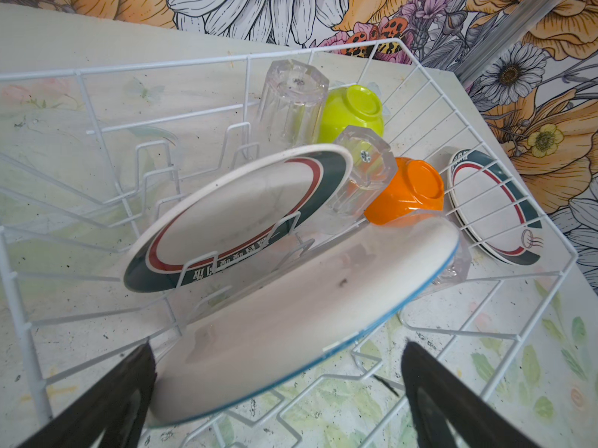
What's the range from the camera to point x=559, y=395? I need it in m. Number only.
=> 0.376
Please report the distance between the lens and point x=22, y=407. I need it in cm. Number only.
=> 17.3
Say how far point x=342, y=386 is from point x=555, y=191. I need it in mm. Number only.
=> 641
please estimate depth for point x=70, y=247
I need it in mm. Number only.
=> 218
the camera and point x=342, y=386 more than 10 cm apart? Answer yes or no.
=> yes
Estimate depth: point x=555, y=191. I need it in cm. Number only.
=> 59.0
